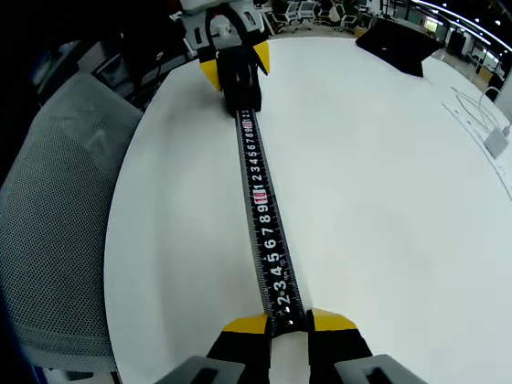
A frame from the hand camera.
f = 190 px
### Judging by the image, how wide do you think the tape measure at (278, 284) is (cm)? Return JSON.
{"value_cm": 2.4}

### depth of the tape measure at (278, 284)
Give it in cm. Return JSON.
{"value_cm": 12.3}

